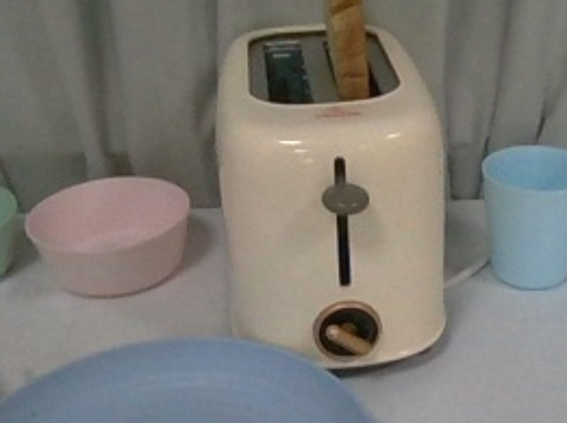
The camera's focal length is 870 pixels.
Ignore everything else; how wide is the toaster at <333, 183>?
That'd be about 126 mm.

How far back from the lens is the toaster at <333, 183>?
The toaster at <333, 183> sits about 463 mm away.

